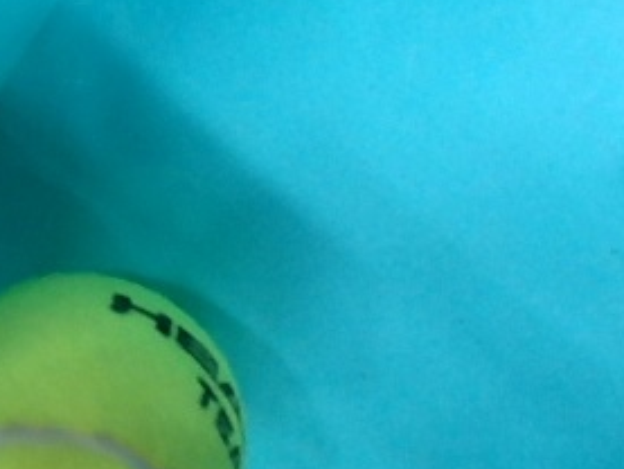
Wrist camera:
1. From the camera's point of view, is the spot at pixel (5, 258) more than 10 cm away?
Yes.
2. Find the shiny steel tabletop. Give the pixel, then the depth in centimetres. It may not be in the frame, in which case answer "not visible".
not visible
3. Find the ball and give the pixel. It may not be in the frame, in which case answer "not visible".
(75, 443)
